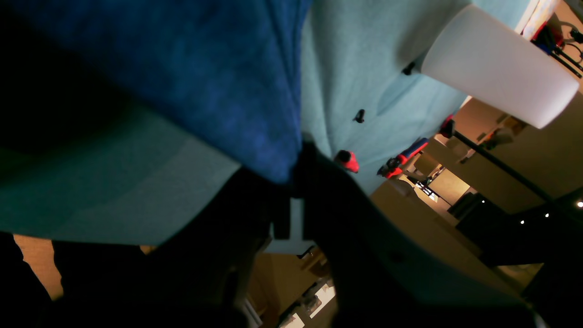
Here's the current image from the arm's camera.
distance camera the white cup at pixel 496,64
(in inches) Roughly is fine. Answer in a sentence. The distance between the lens and the white cup at pixel 496,64 is 10 inches.
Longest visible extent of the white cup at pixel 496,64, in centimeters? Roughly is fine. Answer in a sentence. The maximum extent of the white cup at pixel 496,64 is roughly 14 centimeters.
